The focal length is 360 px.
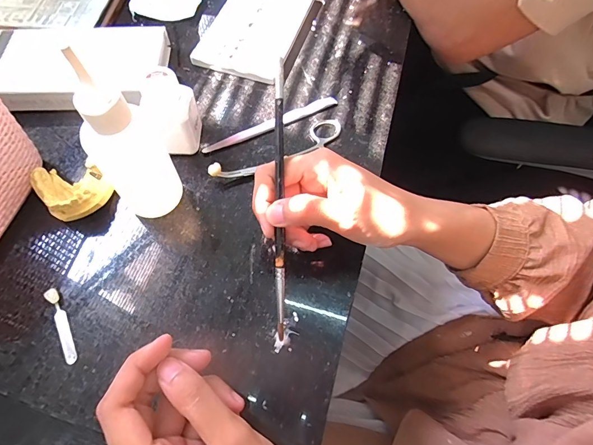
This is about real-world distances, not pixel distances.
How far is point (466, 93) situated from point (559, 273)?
465mm

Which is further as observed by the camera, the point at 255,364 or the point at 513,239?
the point at 513,239

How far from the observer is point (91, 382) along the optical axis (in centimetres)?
24.0

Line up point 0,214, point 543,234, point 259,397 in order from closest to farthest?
point 259,397 → point 0,214 → point 543,234

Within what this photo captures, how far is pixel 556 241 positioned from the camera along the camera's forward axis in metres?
0.292

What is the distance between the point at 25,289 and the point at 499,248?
366 mm

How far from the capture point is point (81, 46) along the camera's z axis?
0.351m

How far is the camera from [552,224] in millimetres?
301

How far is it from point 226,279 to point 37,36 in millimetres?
342

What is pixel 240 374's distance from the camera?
24.6cm

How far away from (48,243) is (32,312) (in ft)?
0.178

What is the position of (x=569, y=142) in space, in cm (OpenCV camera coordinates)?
(37.8, -11.1, 51.1)

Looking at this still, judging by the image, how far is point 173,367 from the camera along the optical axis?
0.201m

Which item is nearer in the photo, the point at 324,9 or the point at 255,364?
the point at 255,364

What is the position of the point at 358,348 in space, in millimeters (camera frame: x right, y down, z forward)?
(83, 170, 501)

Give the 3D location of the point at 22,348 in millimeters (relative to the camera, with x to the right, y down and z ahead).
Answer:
(-194, 88, 248)

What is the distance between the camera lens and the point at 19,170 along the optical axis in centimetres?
27.6

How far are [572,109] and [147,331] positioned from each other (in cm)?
74.3

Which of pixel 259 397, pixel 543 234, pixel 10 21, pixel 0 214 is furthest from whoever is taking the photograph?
pixel 10 21

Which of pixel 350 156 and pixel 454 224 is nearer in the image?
pixel 454 224

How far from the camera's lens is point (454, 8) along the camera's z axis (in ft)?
1.265

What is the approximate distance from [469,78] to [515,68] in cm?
9.3

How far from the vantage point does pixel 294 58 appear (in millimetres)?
386
